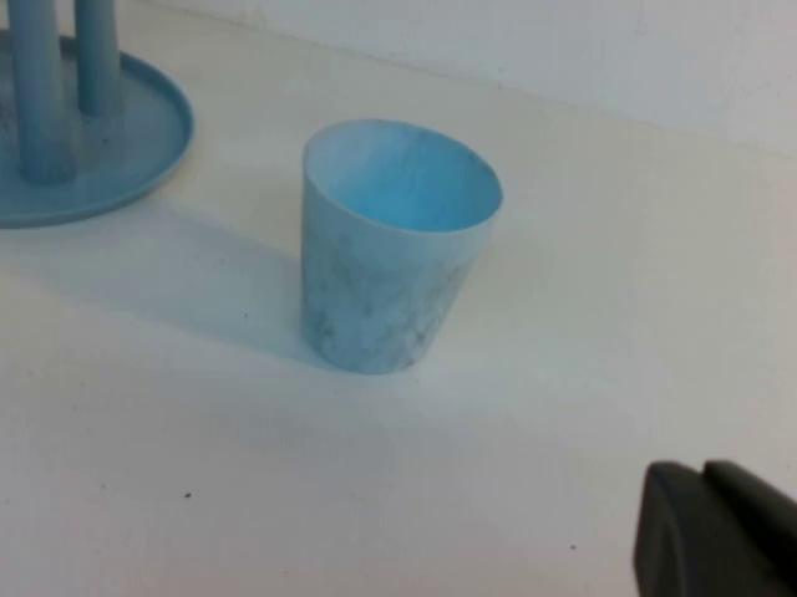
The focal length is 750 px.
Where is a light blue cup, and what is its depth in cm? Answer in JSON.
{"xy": [392, 241], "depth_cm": 25.9}
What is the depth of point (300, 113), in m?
0.48
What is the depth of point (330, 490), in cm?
27.7
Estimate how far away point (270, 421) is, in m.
0.29
